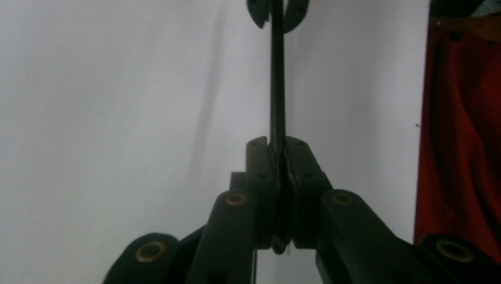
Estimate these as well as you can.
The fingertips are 40 mm off the table.
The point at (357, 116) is 0 mm above the table.
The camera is 151 mm above the table.
